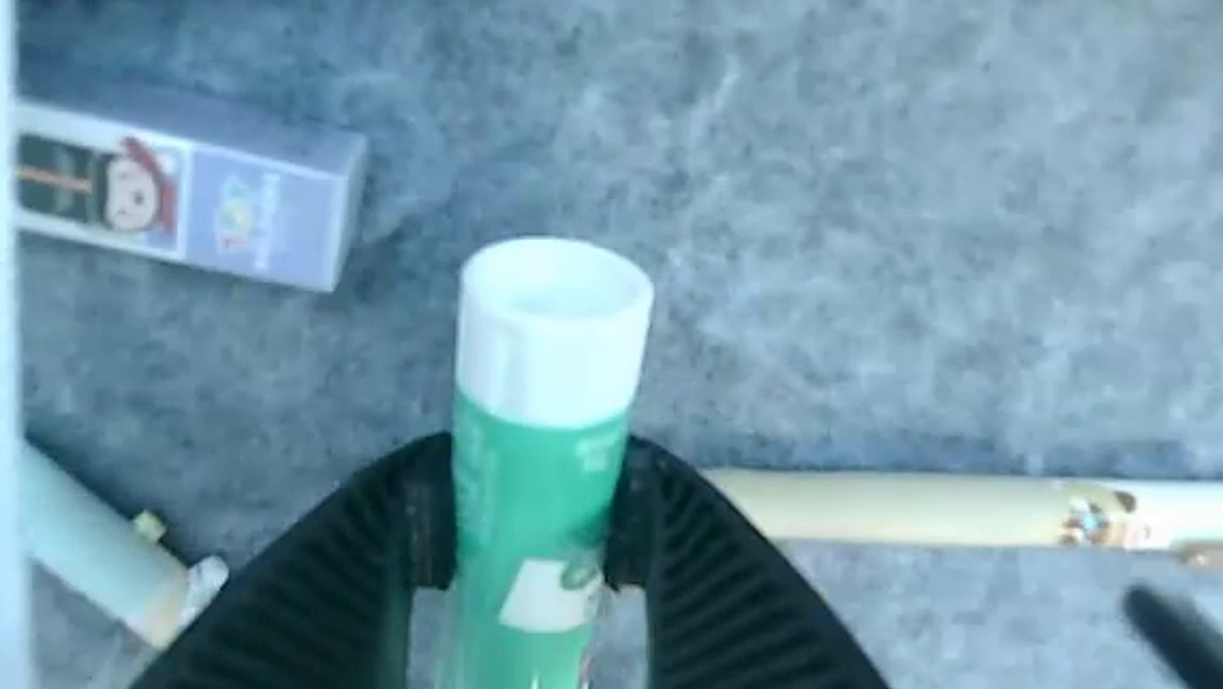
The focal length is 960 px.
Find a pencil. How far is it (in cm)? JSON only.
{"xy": [899, 514], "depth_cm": 14.6}
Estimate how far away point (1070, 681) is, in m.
0.175
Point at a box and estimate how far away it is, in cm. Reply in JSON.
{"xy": [191, 185], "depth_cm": 11.1}
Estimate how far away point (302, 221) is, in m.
0.114
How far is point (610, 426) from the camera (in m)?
0.112
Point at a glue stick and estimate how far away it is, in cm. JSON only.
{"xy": [537, 456], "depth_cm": 10.9}
